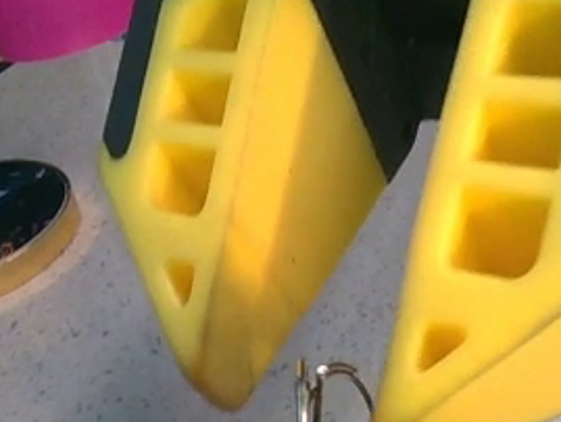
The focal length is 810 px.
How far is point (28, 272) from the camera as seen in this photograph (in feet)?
1.654

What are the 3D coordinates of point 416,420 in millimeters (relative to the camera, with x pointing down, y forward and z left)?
(24, 92, -15)

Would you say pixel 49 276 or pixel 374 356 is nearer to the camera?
pixel 374 356

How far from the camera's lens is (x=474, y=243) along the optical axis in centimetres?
9.9

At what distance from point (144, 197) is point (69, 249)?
428 mm

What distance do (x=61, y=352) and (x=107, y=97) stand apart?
1.072ft

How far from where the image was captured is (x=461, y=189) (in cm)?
9.4

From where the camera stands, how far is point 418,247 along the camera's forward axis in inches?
3.77

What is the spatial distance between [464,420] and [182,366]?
37 mm

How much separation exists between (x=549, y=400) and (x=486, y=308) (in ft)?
0.055

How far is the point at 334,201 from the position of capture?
137 mm

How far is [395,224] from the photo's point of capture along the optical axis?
48.5cm

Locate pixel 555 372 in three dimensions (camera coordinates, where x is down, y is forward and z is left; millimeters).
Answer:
(19, 94, -32)

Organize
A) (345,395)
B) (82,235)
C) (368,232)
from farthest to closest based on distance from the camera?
(82,235) → (368,232) → (345,395)

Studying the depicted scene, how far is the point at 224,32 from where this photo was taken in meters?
0.124

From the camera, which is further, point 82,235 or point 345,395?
point 82,235

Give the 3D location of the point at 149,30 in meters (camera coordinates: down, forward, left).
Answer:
(-0.027, 0.124, 0.020)

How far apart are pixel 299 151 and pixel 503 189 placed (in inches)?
1.59

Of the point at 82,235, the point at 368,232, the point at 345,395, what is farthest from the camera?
the point at 82,235

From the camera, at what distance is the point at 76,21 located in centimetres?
41.5

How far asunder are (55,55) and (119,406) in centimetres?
18.1

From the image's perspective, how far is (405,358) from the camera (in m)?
0.094
